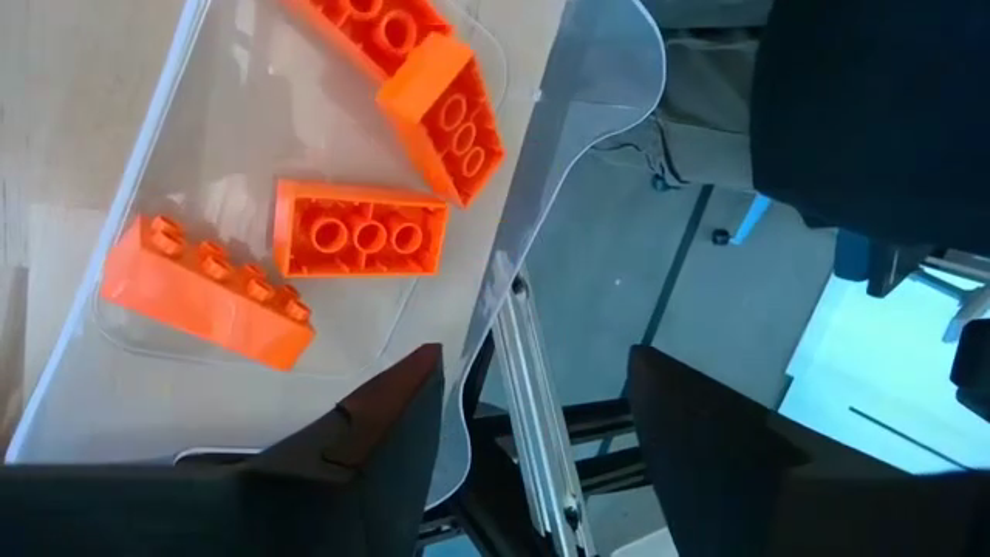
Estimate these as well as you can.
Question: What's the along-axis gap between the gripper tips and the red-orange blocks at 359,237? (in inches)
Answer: 3.6 in

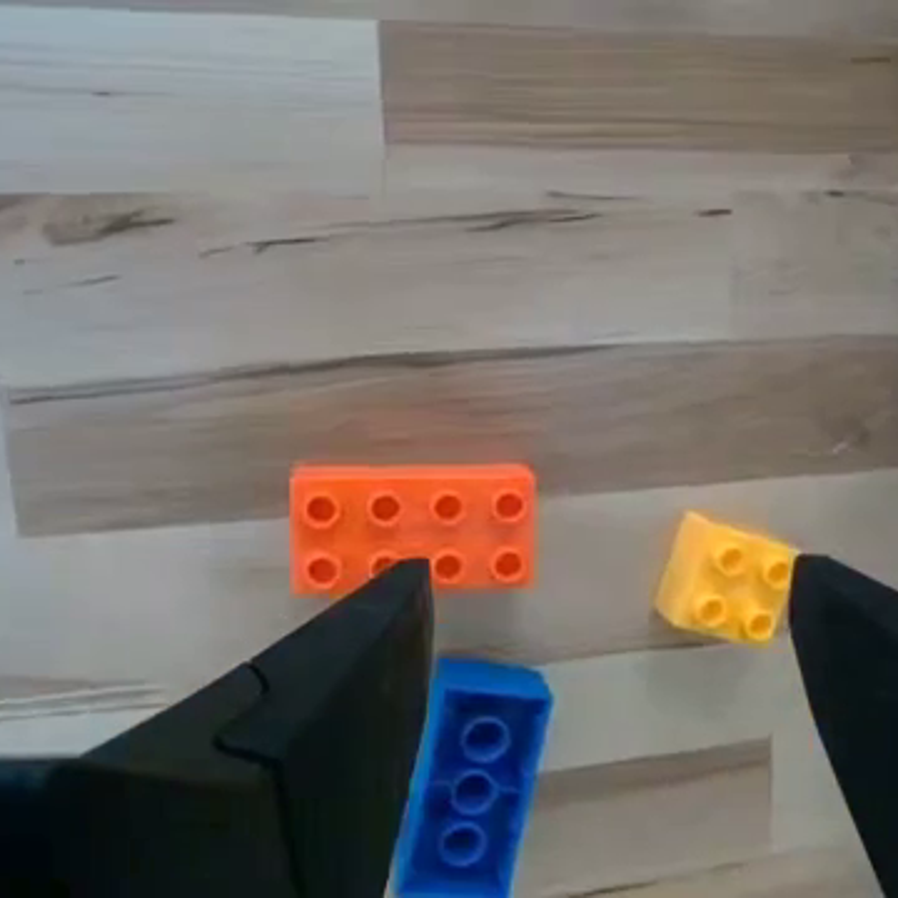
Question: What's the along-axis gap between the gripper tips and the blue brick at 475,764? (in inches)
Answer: 3.4 in

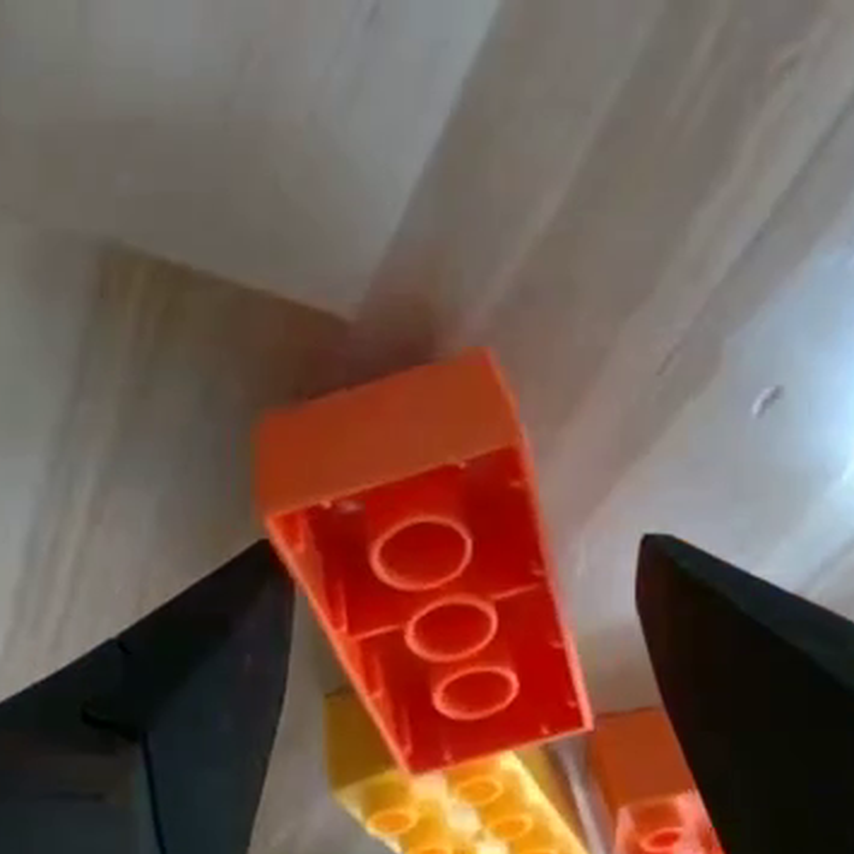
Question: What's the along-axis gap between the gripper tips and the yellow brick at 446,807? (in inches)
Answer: 0.5 in

